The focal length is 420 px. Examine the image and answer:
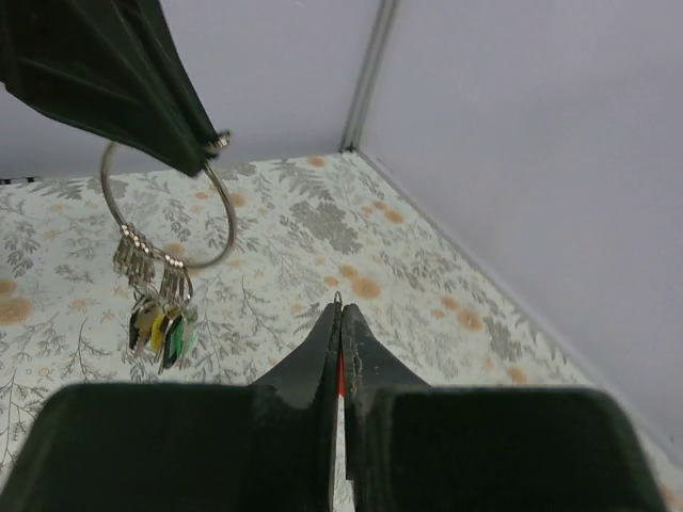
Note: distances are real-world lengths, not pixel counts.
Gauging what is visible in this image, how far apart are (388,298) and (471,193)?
0.914 feet

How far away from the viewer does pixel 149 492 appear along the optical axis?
0.097 feet

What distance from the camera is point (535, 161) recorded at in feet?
2.174

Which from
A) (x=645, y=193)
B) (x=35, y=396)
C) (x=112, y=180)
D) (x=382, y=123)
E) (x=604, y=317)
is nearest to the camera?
(x=35, y=396)

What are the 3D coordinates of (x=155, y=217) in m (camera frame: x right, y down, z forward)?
(-0.294, -0.068, 0.644)

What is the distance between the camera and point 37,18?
0.162 metres

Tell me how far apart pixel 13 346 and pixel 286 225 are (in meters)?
0.402

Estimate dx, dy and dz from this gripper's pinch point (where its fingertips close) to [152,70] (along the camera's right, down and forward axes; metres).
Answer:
(-0.079, -0.097, 0.022)

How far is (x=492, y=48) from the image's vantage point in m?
0.677

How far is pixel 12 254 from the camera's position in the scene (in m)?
0.527

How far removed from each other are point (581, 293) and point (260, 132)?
677 mm

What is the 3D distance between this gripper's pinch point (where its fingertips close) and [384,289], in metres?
0.514

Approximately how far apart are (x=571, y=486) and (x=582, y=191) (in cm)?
68.5

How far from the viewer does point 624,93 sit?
544 millimetres

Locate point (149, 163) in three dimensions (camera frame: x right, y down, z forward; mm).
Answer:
(-354, -176, 753)

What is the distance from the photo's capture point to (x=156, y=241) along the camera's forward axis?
608 millimetres

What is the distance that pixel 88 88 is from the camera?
17.4cm

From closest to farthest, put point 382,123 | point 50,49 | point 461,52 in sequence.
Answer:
point 50,49
point 461,52
point 382,123

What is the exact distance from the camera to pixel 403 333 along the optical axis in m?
0.602

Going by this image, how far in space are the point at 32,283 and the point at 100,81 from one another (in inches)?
17.48

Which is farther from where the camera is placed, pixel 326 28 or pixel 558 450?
pixel 326 28

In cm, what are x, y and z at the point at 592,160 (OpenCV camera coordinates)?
(35.5, -14.4, 59.3)

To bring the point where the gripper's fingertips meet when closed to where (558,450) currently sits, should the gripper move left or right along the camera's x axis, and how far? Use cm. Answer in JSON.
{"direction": "right", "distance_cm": 1.7}

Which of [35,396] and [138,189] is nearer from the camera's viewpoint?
[35,396]

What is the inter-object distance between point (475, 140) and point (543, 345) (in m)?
0.369

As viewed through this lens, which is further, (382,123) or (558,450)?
(382,123)

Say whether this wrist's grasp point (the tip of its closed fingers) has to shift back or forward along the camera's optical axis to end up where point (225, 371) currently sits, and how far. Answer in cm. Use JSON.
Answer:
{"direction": "forward", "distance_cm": 33.7}
